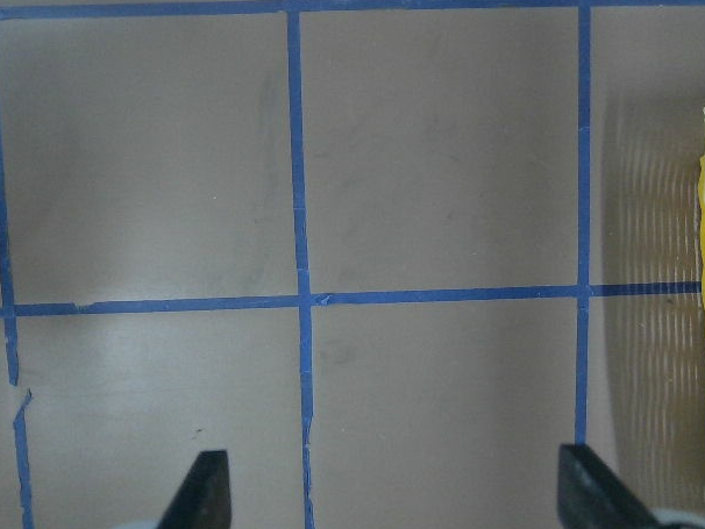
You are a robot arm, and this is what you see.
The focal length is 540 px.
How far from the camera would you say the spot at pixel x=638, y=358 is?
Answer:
About 18.4 inches.
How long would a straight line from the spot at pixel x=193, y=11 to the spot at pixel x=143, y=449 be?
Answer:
About 14.4 inches.
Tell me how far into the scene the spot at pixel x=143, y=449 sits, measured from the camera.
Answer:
About 18.2 inches.
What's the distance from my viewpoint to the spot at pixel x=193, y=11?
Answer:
About 16.8 inches.
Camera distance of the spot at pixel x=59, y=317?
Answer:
About 17.7 inches.
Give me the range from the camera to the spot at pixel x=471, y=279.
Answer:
About 18.0 inches.
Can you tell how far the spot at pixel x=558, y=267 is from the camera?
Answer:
About 18.0 inches.
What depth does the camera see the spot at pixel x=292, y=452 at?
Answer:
About 18.4 inches.
